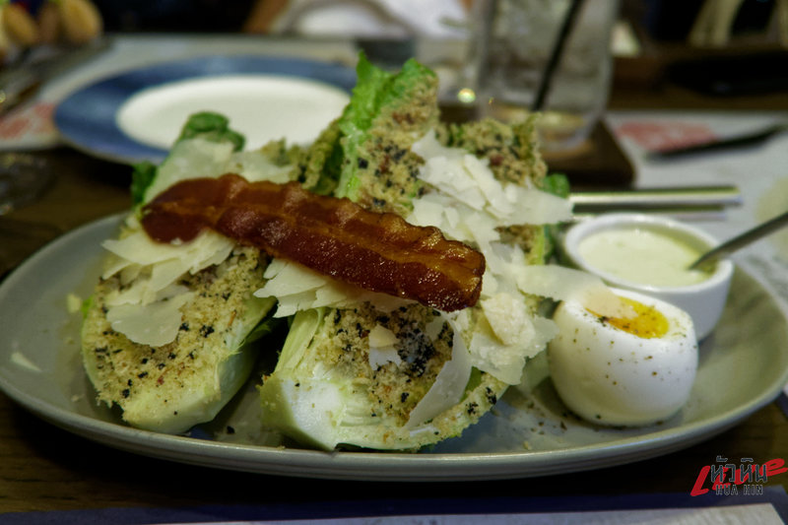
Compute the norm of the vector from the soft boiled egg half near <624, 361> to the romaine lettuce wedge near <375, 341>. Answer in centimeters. Approximately 7.6 cm.
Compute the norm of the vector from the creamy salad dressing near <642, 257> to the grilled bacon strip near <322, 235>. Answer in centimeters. Approximately 12.8 cm.
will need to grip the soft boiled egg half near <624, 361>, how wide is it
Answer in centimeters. Approximately 4.5 cm.
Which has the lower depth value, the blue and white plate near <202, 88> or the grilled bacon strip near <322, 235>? The grilled bacon strip.
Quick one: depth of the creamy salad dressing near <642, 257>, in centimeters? Approximately 31.1 cm.
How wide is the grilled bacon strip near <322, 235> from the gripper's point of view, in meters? Approximately 0.023 m.
